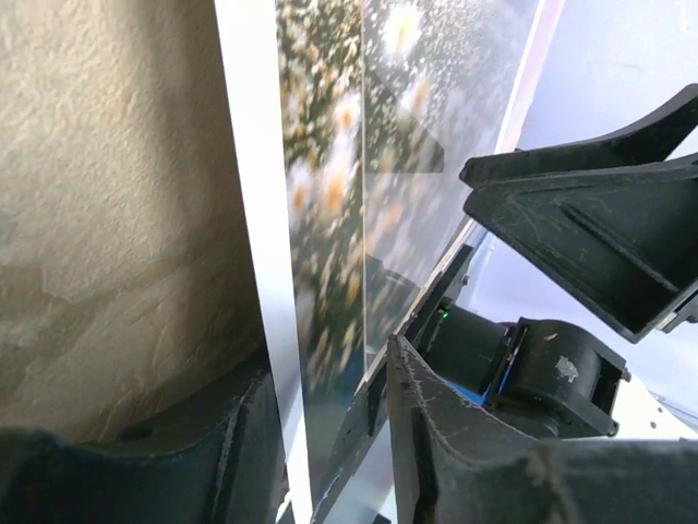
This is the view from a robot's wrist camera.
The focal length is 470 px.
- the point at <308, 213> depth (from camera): 117 millimetres.
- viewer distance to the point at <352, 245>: 156 millimetres.
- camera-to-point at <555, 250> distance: 177 millimetres.
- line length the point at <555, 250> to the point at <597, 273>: 18 millimetres.
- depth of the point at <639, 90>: 479 millimetres.
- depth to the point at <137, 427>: 77 millimetres.
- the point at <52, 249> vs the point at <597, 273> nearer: The point at <52, 249>.
